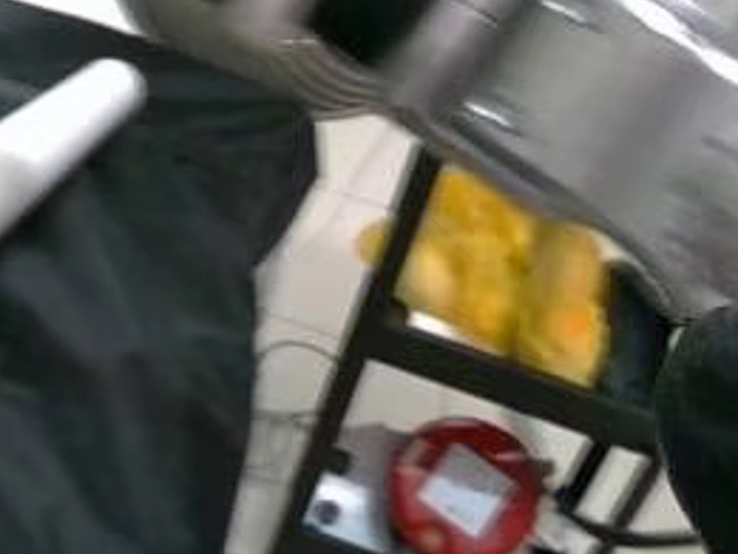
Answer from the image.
<question>Find the distance between point [574, 41] and point [665, 66]. Use m. Return JSON.</question>
<answer>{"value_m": 0.017}</answer>
<question>Which has more distance from the camera: point [404, 228] or point [682, 248]? Return JSON.</question>
<answer>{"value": "point [404, 228]"}</answer>
<question>Estimate depth: point [492, 330]. Use m. Return JSON.</question>
<answer>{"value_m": 1.149}</answer>
<question>In this picture, how far from the camera is point [659, 225]? Use m. Return JSON.</question>
<answer>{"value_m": 0.235}</answer>
<question>How far back from the lens is point [594, 58]? Use m. Return JSON.</question>
<answer>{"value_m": 0.225}</answer>
<question>How far is point [574, 41] from me, looking through this camera? Use m. Return JSON.</question>
<answer>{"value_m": 0.224}</answer>
<question>Say the depth of point [665, 66]. Use m. Return JSON.</question>
<answer>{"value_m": 0.224}</answer>
